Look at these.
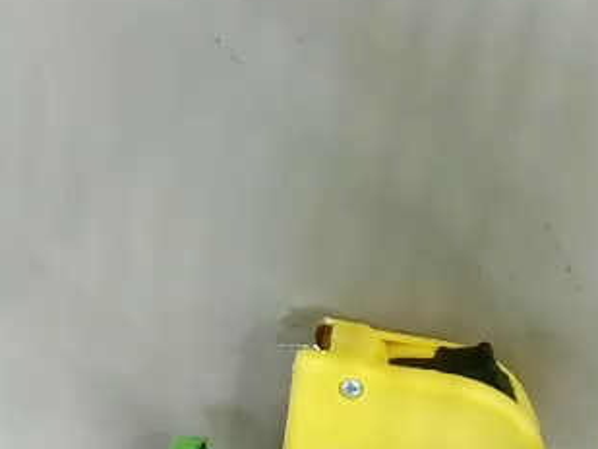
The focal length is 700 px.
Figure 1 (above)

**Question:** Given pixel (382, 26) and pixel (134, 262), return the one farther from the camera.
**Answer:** pixel (134, 262)

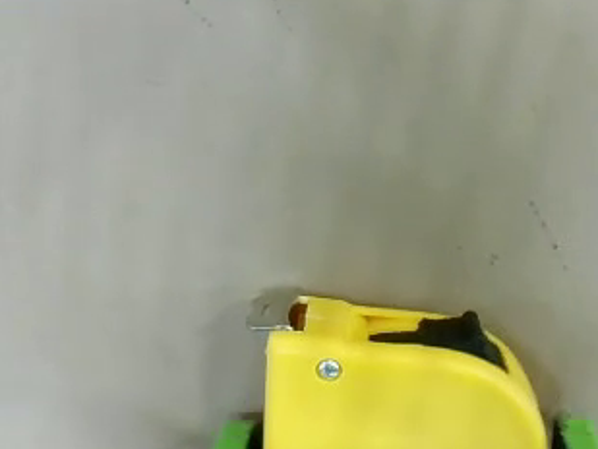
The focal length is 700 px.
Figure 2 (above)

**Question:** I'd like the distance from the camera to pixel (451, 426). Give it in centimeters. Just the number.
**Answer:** 11.7

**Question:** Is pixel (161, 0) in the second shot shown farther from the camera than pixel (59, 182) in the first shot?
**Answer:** no

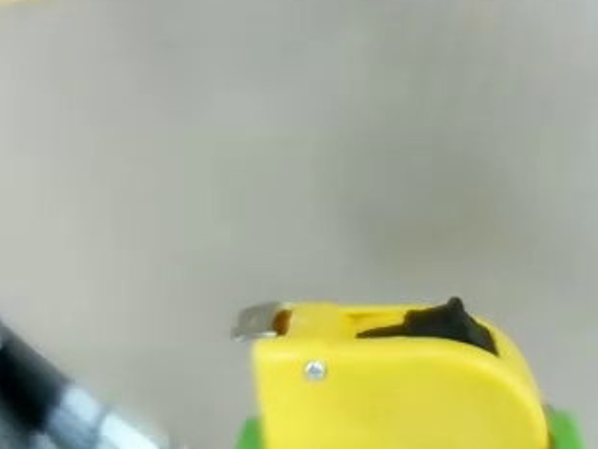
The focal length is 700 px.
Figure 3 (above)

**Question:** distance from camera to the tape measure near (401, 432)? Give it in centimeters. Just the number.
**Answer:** 11.8

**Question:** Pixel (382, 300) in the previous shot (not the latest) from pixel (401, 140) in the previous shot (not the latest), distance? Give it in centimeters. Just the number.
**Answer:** 3.4

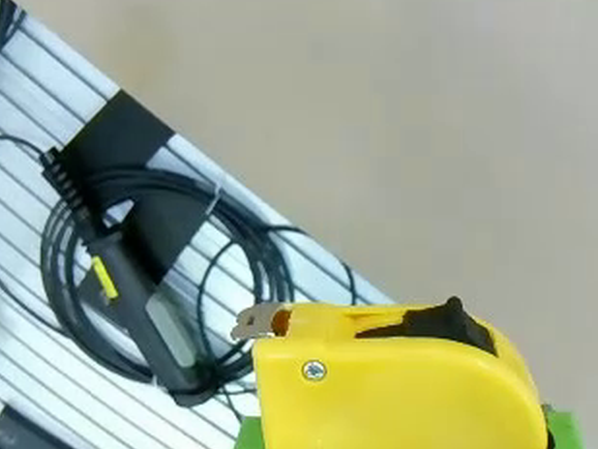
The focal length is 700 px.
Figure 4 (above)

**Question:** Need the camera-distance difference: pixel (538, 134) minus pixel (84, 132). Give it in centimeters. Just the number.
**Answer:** -17.4

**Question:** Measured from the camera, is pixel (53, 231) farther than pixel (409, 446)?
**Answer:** yes

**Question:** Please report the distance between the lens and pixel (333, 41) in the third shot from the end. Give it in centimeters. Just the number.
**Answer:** 12.4

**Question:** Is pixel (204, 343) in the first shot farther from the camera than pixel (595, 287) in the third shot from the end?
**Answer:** yes

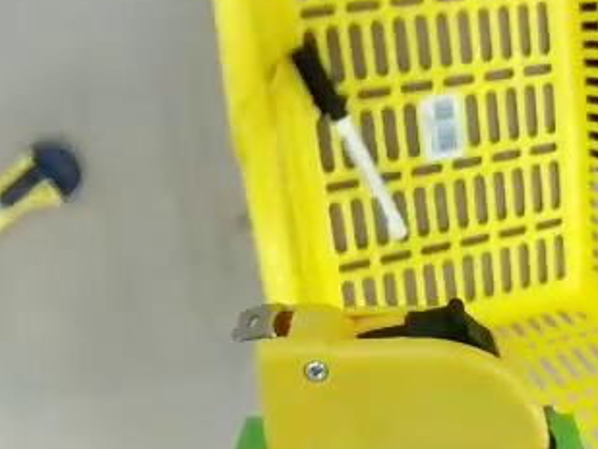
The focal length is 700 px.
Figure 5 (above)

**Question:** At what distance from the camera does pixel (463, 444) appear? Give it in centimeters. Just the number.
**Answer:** 11.6

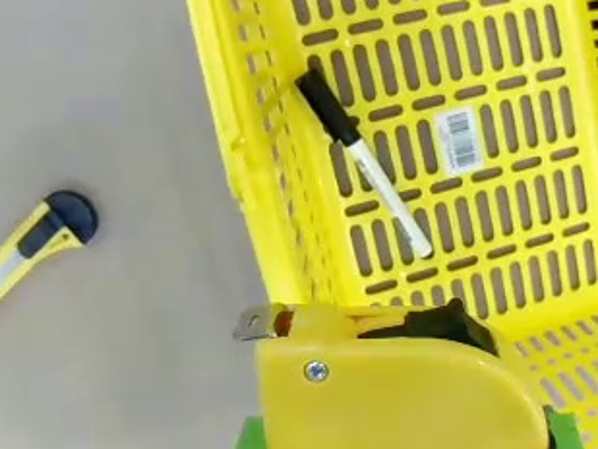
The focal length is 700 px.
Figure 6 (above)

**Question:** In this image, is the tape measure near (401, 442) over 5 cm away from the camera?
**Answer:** yes

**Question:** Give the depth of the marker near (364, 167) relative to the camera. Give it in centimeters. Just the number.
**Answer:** 41.0

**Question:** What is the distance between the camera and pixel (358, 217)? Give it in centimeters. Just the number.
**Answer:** 43.2

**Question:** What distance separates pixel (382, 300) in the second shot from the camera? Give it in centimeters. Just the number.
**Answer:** 14.2

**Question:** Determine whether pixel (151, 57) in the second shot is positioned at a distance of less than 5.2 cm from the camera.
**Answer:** no

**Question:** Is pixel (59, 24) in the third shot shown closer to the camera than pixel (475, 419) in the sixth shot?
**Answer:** no

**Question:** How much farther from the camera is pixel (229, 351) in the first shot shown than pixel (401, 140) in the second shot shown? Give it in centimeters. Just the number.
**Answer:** 2.6

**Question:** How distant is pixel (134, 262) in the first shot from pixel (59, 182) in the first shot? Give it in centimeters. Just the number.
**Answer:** 2.4

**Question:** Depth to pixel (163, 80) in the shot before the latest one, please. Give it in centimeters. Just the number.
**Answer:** 41.4

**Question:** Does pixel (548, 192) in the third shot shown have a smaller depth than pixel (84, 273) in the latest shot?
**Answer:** yes

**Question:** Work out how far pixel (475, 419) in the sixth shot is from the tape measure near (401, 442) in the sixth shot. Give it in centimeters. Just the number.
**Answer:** 1.3

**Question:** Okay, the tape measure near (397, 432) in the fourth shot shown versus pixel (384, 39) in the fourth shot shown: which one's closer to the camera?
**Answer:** tape measure near (397, 432) in the fourth shot shown

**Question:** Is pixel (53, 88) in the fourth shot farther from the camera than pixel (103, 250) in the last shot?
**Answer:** yes

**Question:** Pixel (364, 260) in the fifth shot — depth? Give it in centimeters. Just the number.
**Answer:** 45.4

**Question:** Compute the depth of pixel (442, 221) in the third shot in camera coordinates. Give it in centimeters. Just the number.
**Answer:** 24.1

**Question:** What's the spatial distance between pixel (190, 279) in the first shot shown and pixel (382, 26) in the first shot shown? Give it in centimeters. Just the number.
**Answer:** 6.7

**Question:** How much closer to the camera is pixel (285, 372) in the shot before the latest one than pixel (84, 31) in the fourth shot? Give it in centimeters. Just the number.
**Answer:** 30.9

